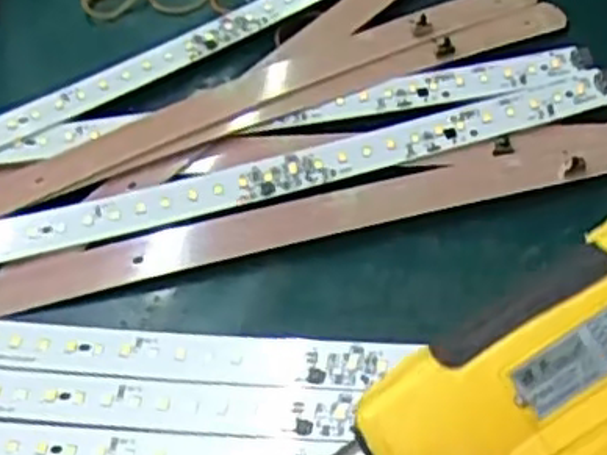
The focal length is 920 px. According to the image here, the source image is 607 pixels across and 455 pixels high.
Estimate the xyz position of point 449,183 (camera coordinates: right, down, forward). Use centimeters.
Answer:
(5.6, -1.7, 35.1)

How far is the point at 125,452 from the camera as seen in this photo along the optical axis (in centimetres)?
30.4

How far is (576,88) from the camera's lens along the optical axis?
0.37 metres

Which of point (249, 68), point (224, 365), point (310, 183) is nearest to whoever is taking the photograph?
point (224, 365)

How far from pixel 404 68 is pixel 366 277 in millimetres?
101

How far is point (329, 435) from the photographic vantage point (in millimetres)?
295

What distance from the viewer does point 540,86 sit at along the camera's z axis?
0.37 m

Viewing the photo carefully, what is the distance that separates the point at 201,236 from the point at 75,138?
7.5cm

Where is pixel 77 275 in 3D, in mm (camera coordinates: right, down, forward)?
(-83, 18, 348)

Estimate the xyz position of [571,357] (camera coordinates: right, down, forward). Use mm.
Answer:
(56, 27, 187)

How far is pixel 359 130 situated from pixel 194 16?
10.9cm

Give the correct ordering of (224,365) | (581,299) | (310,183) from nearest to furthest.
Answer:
1. (581,299)
2. (224,365)
3. (310,183)

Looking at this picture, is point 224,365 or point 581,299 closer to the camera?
point 581,299

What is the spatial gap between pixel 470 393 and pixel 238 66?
0.26m

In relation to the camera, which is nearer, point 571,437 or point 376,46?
point 571,437

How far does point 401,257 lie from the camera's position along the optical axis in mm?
341

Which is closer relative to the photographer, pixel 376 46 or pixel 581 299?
pixel 581 299

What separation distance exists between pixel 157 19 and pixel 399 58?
11.9 cm

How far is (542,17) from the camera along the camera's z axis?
40.1cm

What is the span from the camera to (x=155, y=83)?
1.316ft

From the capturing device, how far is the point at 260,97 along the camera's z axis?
0.39 metres

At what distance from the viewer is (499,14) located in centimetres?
40.4

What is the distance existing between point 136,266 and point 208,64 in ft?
0.36
